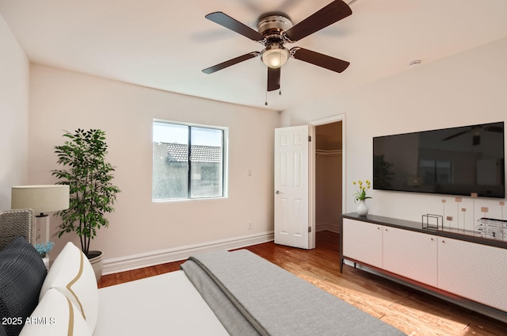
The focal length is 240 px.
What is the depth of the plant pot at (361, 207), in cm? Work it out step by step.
Edges: (362, 200), (362, 215)
Physical span: about 19.4 cm
Span in the image = 215 - 200 = 15 px
Depth = focal length * physical span / span in the image = 240 * 19.4 / 15 = 310.4 cm
